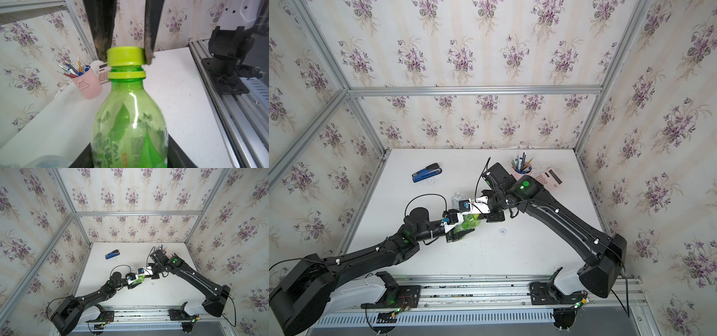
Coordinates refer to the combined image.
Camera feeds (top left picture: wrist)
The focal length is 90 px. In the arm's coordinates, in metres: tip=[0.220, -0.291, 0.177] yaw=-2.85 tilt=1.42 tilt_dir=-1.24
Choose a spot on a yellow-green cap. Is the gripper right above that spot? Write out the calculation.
Yellow-green cap: pixel (125, 56)
Spot straight below the gripper: (132, 136)
Error right in the picture ≈ 0.013 m (as if seen from straight overhead; perspective puts the point's pixel left of the landing spot)
Error up in the picture ≈ 0.017 m
Picture right, in the arm's axes = (cos(yaw), sin(yaw)) = (cos(-2.85), sin(-2.85)) = (-0.958, -0.287)
Picture up, in the arm's axes = (-sin(yaw), cos(yaw)) = (0.287, -0.958)
Move = error right × picture right + error up × picture up = 0.013 × (-0.958, -0.287) + 0.017 × (0.287, -0.958) = (-0.008, -0.020) m
Target = tip + move = (0.220, -0.291) + (-0.008, -0.020) = (0.212, -0.311) m
Distance to move = √((-0.008)² + (-0.020)²) = 0.022 m
Lined up (within 0.02 m)? 0.022 ≥ 0.02, so no
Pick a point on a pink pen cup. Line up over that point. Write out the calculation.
Pink pen cup: pixel (87, 82)
Spot straight below the gripper: (132, 136)
Error right in the picture ≈ -0.210 m
Error up in the picture ≈ 0.266 m
Picture right, in the arm's axes = (cos(yaw), sin(yaw)) = (cos(-2.85), sin(-2.85)) = (-0.958, -0.287)
Picture up, in the arm's axes = (-sin(yaw), cos(yaw)) = (0.287, -0.958)
Move = error right × picture right + error up × picture up = -0.210 × (-0.958, -0.287) + 0.266 × (0.287, -0.958) = (0.278, -0.195) m
Target = tip + move = (0.220, -0.291) + (0.278, -0.195) = (0.498, -0.486) m
Distance to move = √(0.278² + (-0.195)²) = 0.340 m
Lined up already (within 0.02 m)? 0.340 ≥ 0.02, so no
